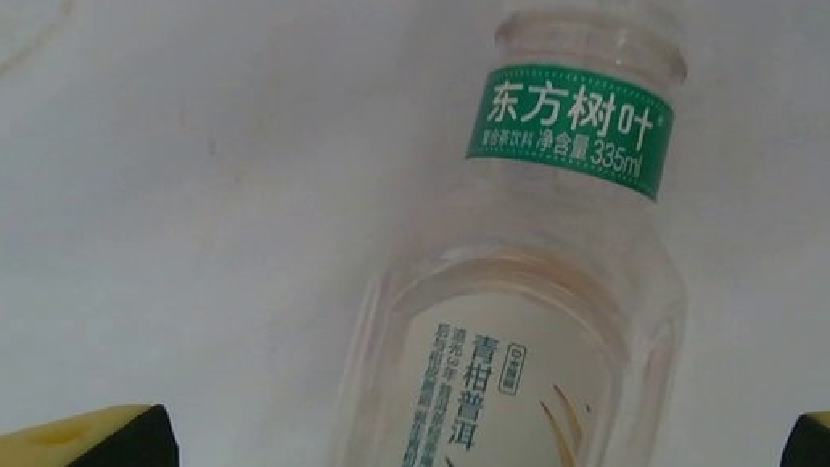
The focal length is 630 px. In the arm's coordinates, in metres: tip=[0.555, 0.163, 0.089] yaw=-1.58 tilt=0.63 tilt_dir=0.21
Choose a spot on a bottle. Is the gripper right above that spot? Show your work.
Bottle: at (513, 353)
Where the gripper would land: (485, 433)
Error right in the picture ~ 0.005 m
Error up in the picture ~ 0.013 m
Picture right, in the arm's axes = (cos(yaw), sin(yaw)) = (cos(-1.58), sin(-1.58)) = (-0.009, -1.000)
Picture up, in the arm's axes = (-sin(yaw), cos(yaw)) = (1.000, -0.009)
Move = error right * picture right + error up * picture up = 0.005 * (-0.009, -1.000) + 0.013 * (1.000, -0.009) = (0.013, -0.005) m
Target = tip + move = (0.555, 0.163) + (0.013, -0.005) = (0.568, 0.158) m
Length of the move = sqrt(0.013**2 + (-0.005)**2) = 0.014 m
Lined up (within 0.02 m)? 0.014 < 0.02, so yes
